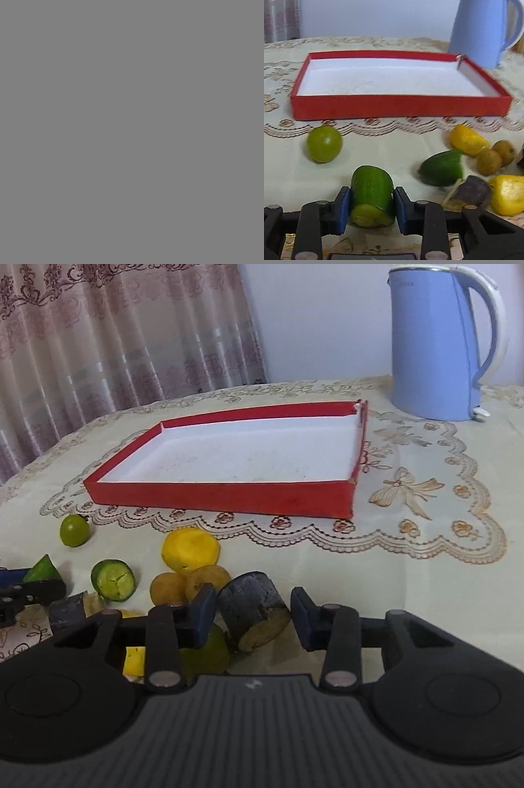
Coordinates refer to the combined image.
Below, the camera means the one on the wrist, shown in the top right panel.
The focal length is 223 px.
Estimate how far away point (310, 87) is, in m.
0.336
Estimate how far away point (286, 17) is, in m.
1.150
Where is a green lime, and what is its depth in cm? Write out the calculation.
Location: (323, 144)
Edge pixels: (324, 125), (324, 163)
Apparent size = 163 - 125 = 38 px
Physical size ≈ 3.6 cm
Depth = focal length × physical size / apparent size = 223 × 3.6 / 38 = 21.1 cm
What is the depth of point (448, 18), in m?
1.092
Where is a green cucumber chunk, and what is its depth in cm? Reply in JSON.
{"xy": [372, 196], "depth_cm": 13.4}
